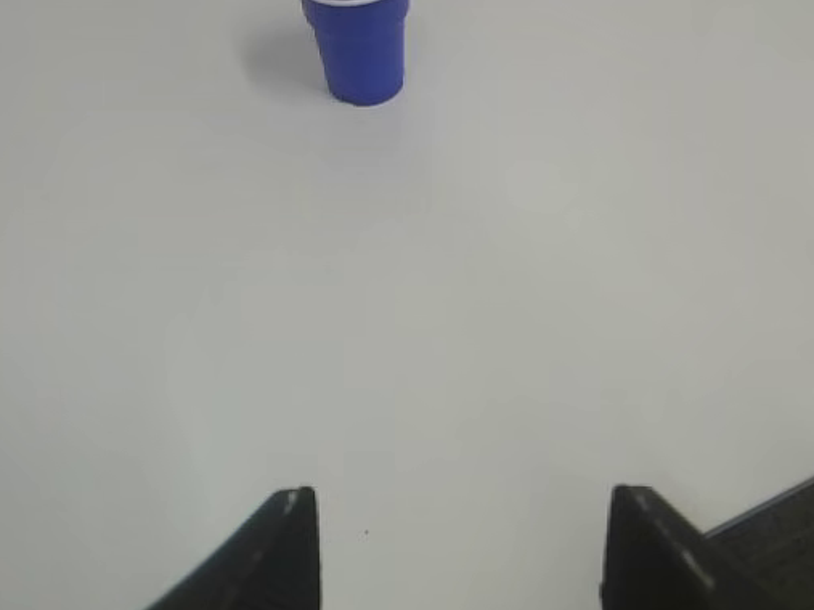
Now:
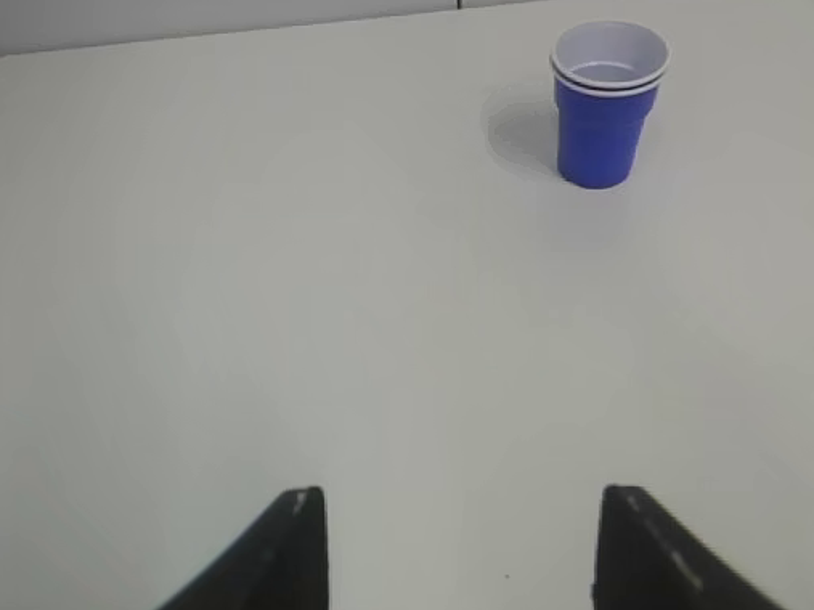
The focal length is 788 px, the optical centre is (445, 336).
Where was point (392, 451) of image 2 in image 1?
[225, 439]
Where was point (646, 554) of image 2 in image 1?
on the gripper
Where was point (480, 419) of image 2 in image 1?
[311, 380]
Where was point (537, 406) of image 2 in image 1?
[366, 351]
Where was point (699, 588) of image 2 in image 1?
on the gripper
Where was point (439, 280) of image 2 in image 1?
[230, 239]
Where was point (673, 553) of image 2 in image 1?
on the gripper
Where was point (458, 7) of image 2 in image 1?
out of view
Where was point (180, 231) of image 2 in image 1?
out of view
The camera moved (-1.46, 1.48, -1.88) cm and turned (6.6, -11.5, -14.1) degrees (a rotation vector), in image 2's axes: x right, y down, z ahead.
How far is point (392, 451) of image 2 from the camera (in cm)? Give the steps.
Match in image 1: (225, 439)
Lens distortion: small
Without the rotation = (225, 439) rotated by (-6.6, 11.5, 14.1) degrees = (356, 490)
Parallax in y = 490 - 451 = 39 px
Pixels from centre = 490 - 336 = 154 px
Depth = (focal length * move down - pixels from centre * move ahead) / parallax = (788 * 1.48 - 154 * (-1.88)) / 39 = (1166.24 - (-289.52)) / 39 = 1455.76 / 39 = 37.3 cm
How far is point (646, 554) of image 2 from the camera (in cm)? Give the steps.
Match in image 1: it moves with the camera, so can't triangulate
Depth ≈ 9.6 cm
